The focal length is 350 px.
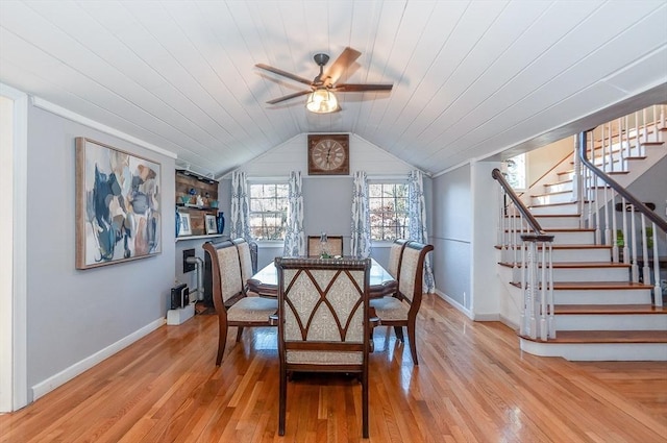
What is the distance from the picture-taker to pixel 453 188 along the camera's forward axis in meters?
4.97

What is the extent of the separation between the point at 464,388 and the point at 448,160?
312 centimetres

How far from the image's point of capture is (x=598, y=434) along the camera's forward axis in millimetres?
1898

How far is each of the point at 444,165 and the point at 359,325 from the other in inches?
147

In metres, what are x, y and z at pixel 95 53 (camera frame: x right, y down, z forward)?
(-1.40, -0.99, 2.04)

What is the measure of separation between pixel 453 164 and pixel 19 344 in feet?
15.7

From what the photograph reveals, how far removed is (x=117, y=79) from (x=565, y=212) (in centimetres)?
529

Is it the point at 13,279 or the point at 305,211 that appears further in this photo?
the point at 305,211

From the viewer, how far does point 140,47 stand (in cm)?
212

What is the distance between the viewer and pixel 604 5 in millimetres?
1554

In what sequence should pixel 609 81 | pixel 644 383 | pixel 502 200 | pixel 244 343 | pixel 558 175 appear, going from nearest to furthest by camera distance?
pixel 609 81
pixel 644 383
pixel 244 343
pixel 502 200
pixel 558 175

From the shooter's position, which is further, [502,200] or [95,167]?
[502,200]

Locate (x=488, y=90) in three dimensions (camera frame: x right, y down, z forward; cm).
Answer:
(117, -99, 263)

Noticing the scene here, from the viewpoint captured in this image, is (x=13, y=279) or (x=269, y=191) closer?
(x=13, y=279)

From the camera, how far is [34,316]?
229 centimetres

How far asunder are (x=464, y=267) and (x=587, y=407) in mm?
2481

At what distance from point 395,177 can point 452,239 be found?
1538 millimetres

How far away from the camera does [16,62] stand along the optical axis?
1.90m

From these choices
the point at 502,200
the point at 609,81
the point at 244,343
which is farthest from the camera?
the point at 502,200

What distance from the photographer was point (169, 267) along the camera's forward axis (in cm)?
414

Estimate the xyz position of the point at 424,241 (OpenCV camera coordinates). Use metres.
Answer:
(1.53, 0.33, 5.84)

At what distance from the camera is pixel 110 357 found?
3023 millimetres

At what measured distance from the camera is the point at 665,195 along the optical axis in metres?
4.42
